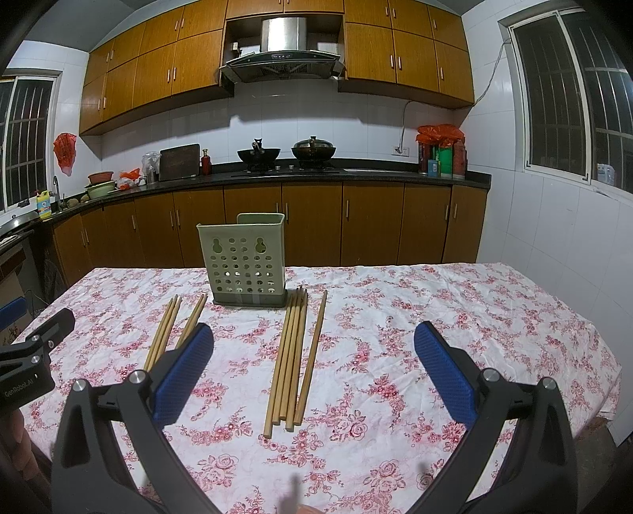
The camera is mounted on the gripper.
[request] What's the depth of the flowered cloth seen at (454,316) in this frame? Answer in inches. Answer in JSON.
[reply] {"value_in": 14.0}
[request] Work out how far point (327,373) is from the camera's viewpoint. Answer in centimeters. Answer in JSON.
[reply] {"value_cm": 26.7}
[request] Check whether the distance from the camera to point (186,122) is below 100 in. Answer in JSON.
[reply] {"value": true}
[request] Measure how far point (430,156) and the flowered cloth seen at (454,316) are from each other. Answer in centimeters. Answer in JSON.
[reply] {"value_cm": 189.5}
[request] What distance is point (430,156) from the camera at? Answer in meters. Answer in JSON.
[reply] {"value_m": 1.795}
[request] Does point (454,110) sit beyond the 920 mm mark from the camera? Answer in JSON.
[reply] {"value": true}
